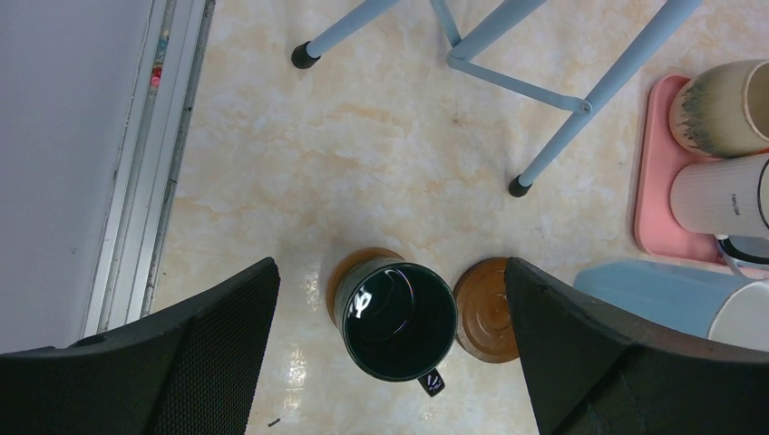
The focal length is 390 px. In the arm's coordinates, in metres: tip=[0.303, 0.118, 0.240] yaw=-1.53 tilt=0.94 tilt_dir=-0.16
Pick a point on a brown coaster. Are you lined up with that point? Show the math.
Brown coaster: at (484, 331)
Spot straight below the gripper: (328, 249)
Error right in the image ≈ 0.158 m
Error up in the image ≈ -0.086 m
Image right, in the arm's axes = (cos(yaw), sin(yaw)) = (cos(-1.53), sin(-1.53)) = (0.041, -0.999)
Image up, in the arm's axes = (-sin(yaw), cos(yaw)) = (0.999, 0.041)
Move = error right · image right + error up · image up = 0.158 · (0.041, -0.999) + (-0.086) · (0.999, 0.041) = (-0.079, -0.161) m
Goal = tip + move = (0.303, 0.118) + (-0.079, -0.161) = (0.224, -0.043) m
Distance to move = √((-0.079)² + (-0.161)²) = 0.179 m
Lined up (within 0.02 m)? 0.179 ≥ 0.02, so no
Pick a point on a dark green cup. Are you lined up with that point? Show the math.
Dark green cup: at (394, 303)
Spot straight below the gripper: (328, 249)
Error right in the image ≈ 0.060 m
Error up in the image ≈ -0.051 m
Image right, in the arm's axes = (cos(yaw), sin(yaw)) = (cos(-1.53), sin(-1.53)) = (0.041, -0.999)
Image up, in the arm's axes = (-sin(yaw), cos(yaw)) = (0.999, 0.041)
Move = error right · image right + error up · image up = 0.060 · (0.041, -0.999) + (-0.051) · (0.999, 0.041) = (-0.048, -0.062) m
Goal = tip + move = (0.303, 0.118) + (-0.048, -0.062) = (0.255, 0.056) m
Distance to move = √((-0.048)² + (-0.062)²) = 0.078 m
Lined up (within 0.02 m)? 0.078 ≥ 0.02, so no
